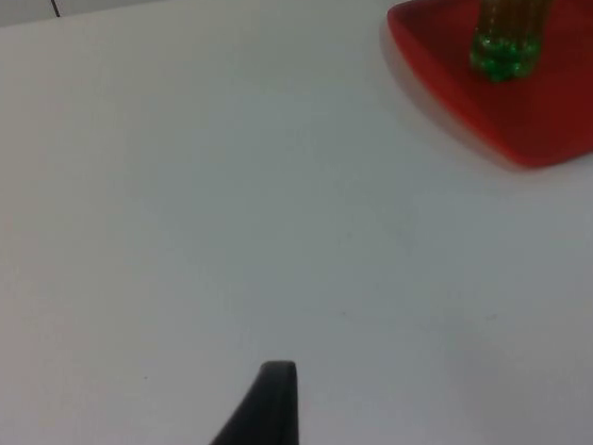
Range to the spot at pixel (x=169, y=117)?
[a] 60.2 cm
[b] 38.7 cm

a

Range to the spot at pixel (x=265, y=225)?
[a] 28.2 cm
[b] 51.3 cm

b

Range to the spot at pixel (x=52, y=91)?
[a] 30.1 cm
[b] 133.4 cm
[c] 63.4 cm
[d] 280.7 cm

c

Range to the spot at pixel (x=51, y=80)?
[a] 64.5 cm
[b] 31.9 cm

a

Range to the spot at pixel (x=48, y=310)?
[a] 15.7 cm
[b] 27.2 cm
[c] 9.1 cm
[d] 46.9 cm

d

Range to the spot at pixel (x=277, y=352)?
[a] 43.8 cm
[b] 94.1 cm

a

